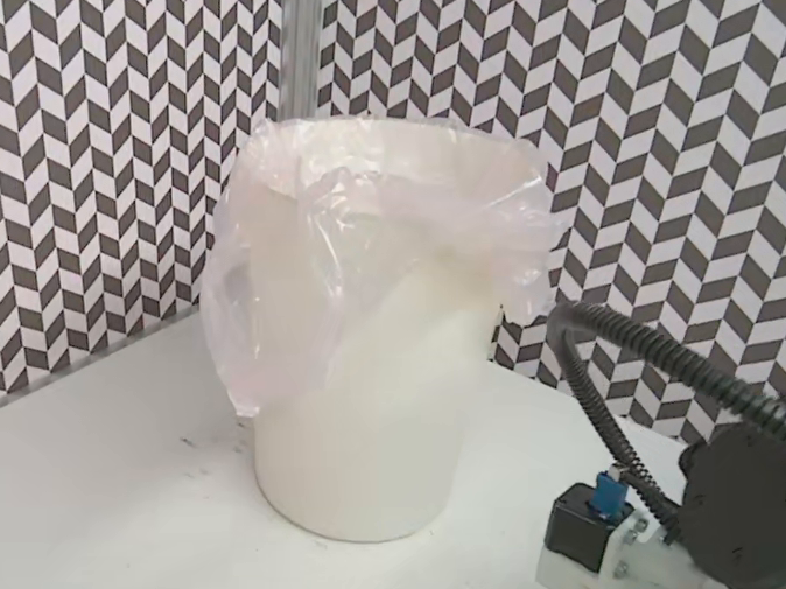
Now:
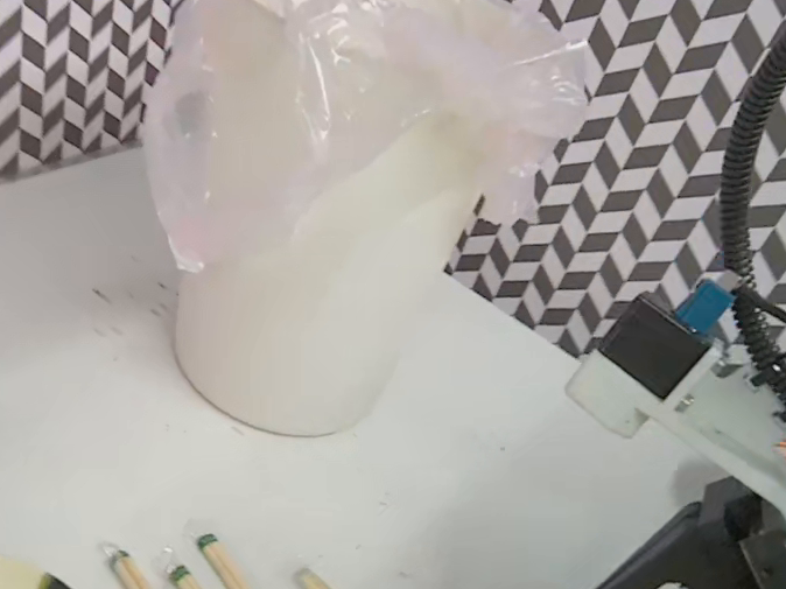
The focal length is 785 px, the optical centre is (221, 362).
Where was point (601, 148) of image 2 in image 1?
[628, 229]
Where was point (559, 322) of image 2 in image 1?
[625, 394]
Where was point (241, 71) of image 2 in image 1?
[267, 246]
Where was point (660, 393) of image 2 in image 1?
moved
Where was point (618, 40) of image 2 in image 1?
[622, 133]
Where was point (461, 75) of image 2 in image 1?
[444, 218]
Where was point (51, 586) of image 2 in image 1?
out of view
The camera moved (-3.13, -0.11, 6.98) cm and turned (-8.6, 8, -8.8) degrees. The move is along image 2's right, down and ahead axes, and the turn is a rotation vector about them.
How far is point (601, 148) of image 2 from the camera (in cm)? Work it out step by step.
Match in image 1: (628, 229)
Lens distortion: small, but non-square pixels can throw off triangulation
Depth by eye ≈ 65.9 cm
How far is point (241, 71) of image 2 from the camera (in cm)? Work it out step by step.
Match in image 1: (267, 246)
Lens distortion: small, but non-square pixels can throw off triangulation
Depth by eye ≈ 37.5 cm
